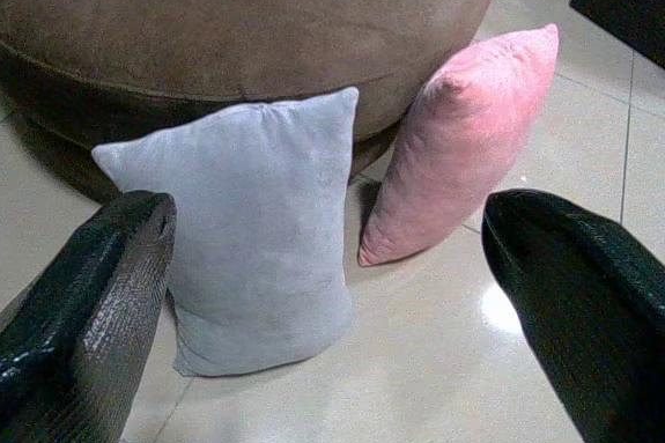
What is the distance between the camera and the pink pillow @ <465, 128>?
Roughly 58.9 centimetres.
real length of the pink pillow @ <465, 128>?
Maybe 40.1 centimetres.
